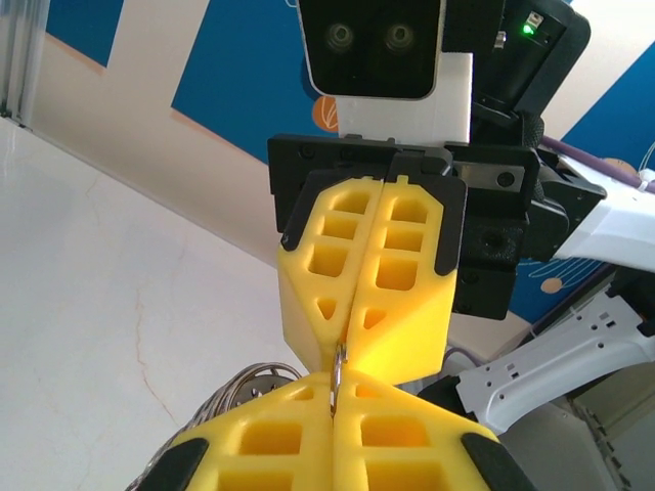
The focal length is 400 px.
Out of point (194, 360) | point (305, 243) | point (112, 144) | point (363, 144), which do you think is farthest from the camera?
point (112, 144)

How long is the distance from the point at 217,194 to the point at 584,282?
2.222 ft

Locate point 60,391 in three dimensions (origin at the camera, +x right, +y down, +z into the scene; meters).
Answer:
(-0.258, 0.141, 0.384)

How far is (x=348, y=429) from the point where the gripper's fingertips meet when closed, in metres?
0.028

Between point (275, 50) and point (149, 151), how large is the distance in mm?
283

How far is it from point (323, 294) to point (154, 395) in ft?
1.314

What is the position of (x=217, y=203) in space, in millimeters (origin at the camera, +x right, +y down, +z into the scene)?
(-201, -76, 729)

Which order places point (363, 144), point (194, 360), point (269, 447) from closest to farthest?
1. point (269, 447)
2. point (363, 144)
3. point (194, 360)

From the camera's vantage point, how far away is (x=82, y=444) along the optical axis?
362 millimetres

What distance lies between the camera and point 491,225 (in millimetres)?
150

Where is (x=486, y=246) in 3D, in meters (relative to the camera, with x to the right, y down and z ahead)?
(0.061, 0.000, 0.154)

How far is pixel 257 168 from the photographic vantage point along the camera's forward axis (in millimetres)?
686

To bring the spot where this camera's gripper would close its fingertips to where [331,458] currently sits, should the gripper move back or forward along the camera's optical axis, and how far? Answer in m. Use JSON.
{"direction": "back", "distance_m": 0.034}

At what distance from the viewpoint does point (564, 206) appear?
0.791 ft

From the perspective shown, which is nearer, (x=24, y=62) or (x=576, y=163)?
(x=576, y=163)

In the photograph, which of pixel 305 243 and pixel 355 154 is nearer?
pixel 305 243

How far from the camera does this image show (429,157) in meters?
0.139

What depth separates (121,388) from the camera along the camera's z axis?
16.38 inches

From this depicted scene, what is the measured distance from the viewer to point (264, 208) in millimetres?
724

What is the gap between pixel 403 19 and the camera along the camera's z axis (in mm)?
119

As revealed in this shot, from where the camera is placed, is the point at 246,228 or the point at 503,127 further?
the point at 246,228

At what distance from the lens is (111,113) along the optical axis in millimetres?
666

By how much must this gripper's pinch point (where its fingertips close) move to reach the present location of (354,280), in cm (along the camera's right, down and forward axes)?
(0.6, -2.5, 1.5)

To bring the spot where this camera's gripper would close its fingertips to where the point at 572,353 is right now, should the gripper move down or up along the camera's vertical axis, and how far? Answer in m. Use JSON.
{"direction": "down", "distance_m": 0.075}

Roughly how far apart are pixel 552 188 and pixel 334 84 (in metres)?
0.162

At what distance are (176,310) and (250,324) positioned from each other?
10.4 centimetres

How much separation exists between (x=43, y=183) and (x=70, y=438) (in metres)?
0.370
